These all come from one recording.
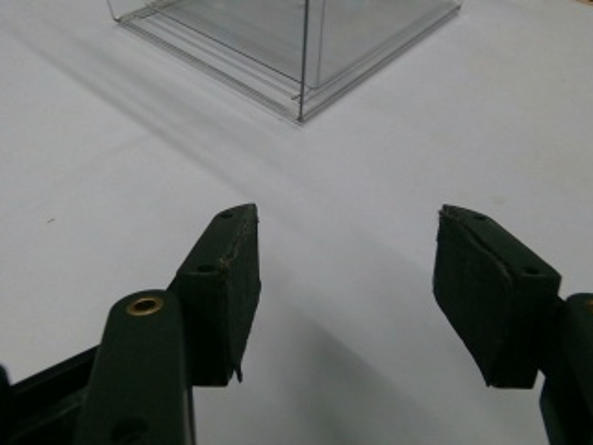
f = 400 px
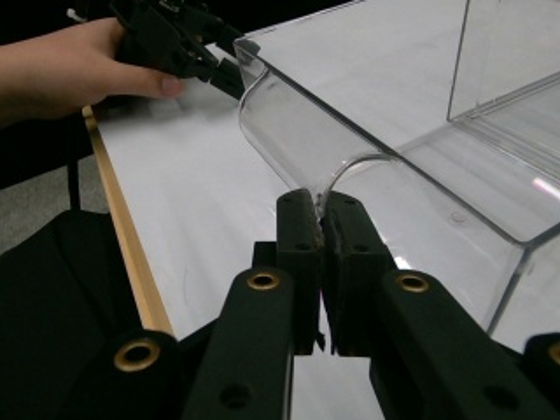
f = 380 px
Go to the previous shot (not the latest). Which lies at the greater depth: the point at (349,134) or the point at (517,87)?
The point at (517,87)
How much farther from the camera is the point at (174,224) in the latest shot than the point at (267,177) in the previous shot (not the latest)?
0.053 m
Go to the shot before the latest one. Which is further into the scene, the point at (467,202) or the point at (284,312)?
The point at (467,202)
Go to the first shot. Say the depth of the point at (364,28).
0.228 m
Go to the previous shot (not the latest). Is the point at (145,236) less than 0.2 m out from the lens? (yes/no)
Yes
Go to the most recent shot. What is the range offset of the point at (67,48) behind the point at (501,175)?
0.070 m
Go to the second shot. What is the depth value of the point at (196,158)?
0.287 m
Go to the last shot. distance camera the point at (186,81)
0.394 m
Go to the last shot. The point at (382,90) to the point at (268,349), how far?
0.309 m
